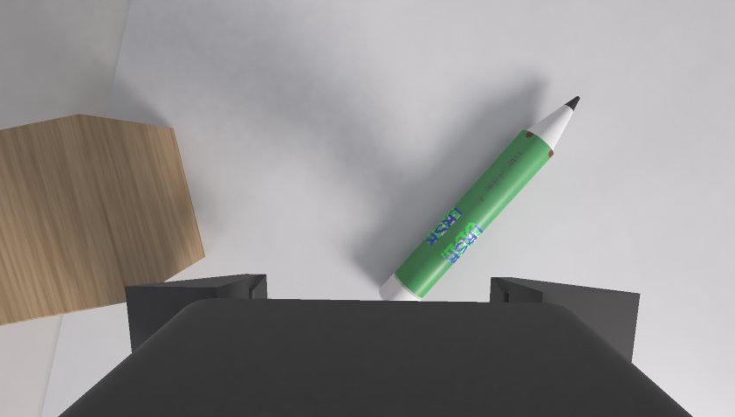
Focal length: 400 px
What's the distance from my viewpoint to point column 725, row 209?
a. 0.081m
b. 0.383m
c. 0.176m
c. 0.176m
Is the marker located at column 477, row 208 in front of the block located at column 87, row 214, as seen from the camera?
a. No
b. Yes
a. No
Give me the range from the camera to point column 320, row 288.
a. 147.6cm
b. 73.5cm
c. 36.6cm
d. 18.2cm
d. 18.2cm
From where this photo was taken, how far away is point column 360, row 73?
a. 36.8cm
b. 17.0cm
b. 17.0cm
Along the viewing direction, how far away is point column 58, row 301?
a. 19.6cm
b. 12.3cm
b. 12.3cm
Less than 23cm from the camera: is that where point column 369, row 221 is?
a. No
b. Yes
b. Yes
